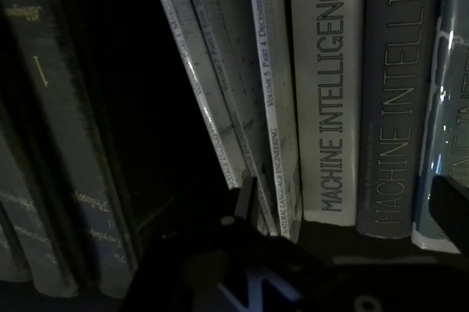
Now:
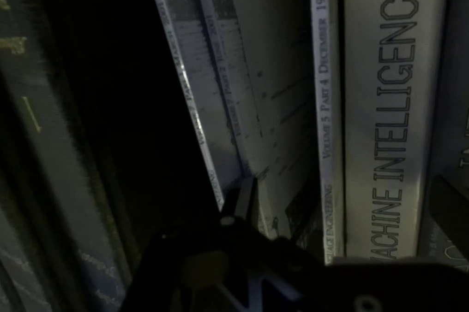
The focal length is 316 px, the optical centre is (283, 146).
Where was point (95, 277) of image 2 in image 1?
[89, 216]
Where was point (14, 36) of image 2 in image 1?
[30, 6]
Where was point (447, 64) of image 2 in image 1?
[367, 35]
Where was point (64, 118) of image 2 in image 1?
[68, 72]
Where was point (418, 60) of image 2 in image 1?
[346, 32]
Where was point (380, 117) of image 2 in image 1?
[321, 79]
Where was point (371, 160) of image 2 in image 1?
[317, 115]
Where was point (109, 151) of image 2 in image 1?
[103, 102]
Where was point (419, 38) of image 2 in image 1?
[346, 15]
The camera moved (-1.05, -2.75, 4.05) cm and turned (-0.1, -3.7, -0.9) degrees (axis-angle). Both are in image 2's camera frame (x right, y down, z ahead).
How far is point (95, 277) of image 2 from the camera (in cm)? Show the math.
Match in image 1: (89, 216)
Lens distortion: small
With the camera's turn undone = (89, 216) rotated by (0.1, 3.7, 0.9) degrees = (115, 210)
Parallax in y = 210 − 277 = -67 px
Pixels from centre = 210 − 146 = 64 px
Depth = (focal length × move down − pixels from centre × move ahead) / parallax = (316 × (-2.75) − 64 × 4.05) / (-67) = (-869 − 259.2) / (-67) = -1128.2 / (-67) = 16.8 cm
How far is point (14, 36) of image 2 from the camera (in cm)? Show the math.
Match in image 1: (30, 6)
Lens distortion: small
With the camera's turn undone = (30, 6) rotated by (0.1, 3.7, 0.9) degrees = (64, 8)
Parallax in x = 64 − 14 = 50 px
Pixels from centre = 64 − 283 = -219 px
Depth = (focal length × move right − pixels from centre × move ahead) / parallax = (316 × (-1.05) − (-219) × 4.05) / 50 = (-331.8 − (-886.95)) / 50 = 555.15 / 50 = 11.1 cm
